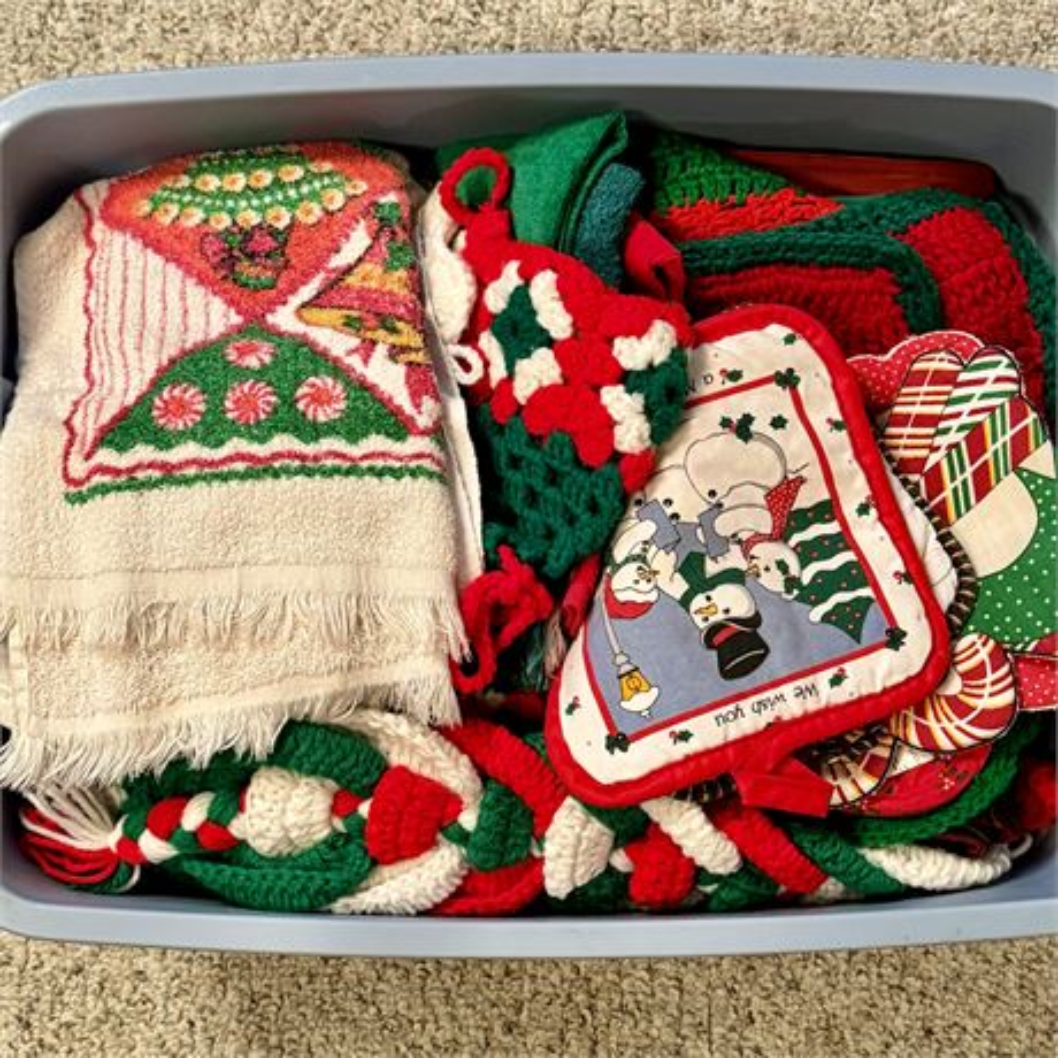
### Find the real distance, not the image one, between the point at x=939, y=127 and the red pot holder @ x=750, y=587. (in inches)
9.7 in

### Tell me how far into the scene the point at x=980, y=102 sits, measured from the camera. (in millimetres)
919 mm

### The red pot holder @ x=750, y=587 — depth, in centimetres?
89.3 cm

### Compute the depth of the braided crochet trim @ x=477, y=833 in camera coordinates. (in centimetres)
90.0 cm

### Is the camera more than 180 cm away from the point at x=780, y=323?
no

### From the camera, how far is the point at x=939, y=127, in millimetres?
943 mm

